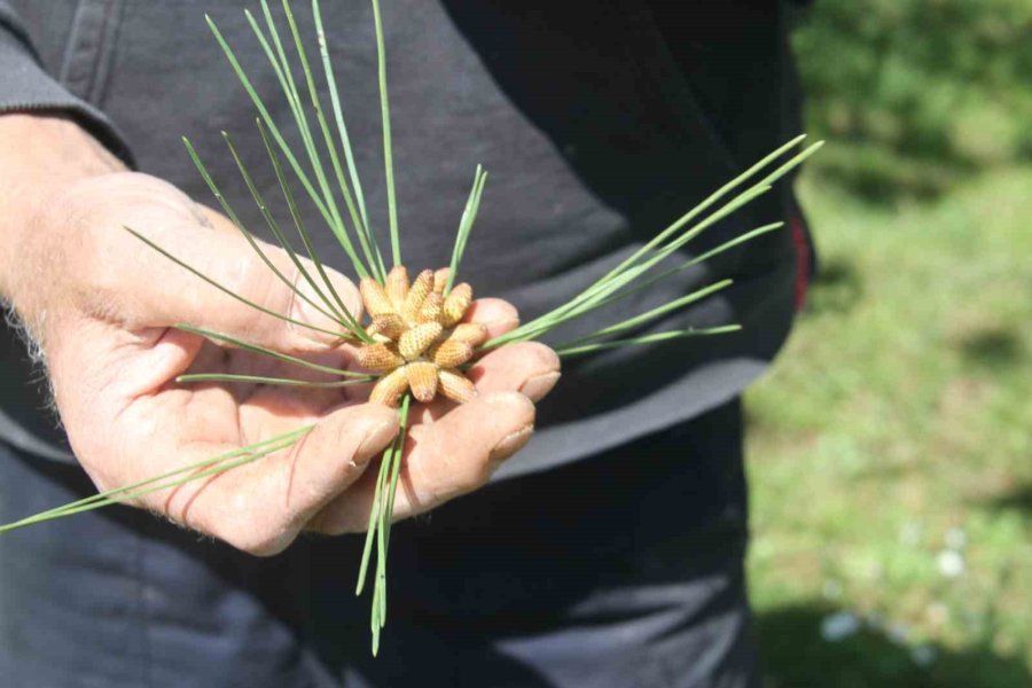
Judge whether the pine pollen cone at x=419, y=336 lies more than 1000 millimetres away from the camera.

No

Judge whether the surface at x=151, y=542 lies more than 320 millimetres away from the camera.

Yes

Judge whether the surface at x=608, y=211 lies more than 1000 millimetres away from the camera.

No

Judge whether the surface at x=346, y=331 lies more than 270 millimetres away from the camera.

Yes

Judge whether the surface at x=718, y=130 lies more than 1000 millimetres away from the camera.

No

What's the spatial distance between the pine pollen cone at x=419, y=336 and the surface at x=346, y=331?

2.4 centimetres

